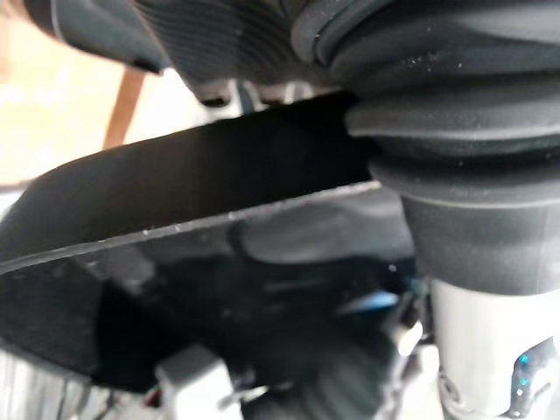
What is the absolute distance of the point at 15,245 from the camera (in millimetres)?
92

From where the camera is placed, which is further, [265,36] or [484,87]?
[265,36]

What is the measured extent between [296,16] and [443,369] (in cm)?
14.2

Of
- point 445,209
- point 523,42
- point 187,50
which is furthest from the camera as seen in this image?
point 187,50

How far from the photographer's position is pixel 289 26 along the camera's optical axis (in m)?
0.07

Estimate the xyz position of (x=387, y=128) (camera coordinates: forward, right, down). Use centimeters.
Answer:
(6.0, 2.2, -2.0)

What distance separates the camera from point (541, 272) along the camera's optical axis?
0.06 metres

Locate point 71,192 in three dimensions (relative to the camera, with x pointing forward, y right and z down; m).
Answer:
(0.099, -0.082, -0.010)

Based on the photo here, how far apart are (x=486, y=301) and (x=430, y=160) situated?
0.05 m

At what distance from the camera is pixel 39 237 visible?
0.304 feet

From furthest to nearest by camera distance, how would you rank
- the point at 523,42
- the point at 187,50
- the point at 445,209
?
1. the point at 187,50
2. the point at 445,209
3. the point at 523,42

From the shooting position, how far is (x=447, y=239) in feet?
0.23

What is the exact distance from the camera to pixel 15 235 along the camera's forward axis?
3.71 inches

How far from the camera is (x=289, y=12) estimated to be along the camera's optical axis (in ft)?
0.21

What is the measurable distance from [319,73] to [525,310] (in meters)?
0.09

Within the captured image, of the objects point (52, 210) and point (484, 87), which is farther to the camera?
point (52, 210)

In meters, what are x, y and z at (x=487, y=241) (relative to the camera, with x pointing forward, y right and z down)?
(0.064, 0.048, 0.005)

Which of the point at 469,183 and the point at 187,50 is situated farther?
the point at 187,50

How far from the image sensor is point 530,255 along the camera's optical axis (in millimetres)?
60

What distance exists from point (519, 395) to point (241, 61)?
17.4 centimetres

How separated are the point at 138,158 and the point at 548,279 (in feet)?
0.44

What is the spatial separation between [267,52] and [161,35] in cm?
3.3

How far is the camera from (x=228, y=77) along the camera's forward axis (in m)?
0.10
